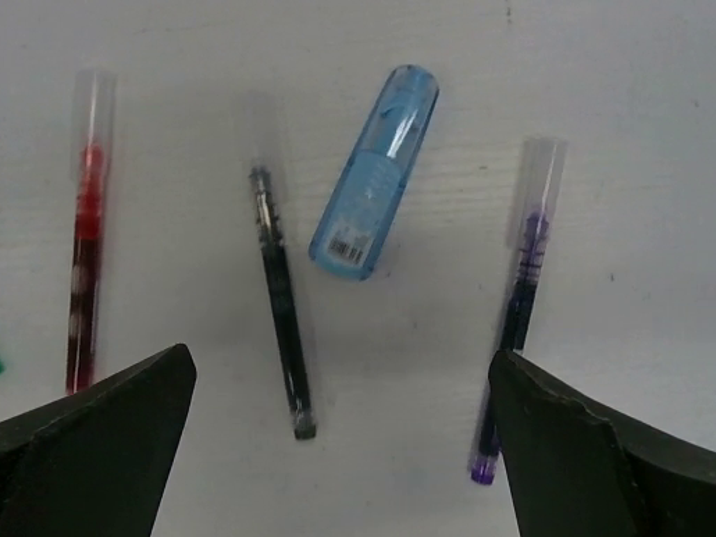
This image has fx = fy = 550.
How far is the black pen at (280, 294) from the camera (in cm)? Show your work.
Real size ≈ 11.2 cm
Endpoints: (259, 166), (305, 439)
Size in the image = √((305 − 259)² + (439 − 166)²) = 277 px
Distance from the camera = focal length × real size ÷ size in the image = 550 × 11.2 ÷ 277 = 22.2 cm
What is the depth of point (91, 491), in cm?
9.6
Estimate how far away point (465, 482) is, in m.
0.232
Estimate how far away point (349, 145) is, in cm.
21.7
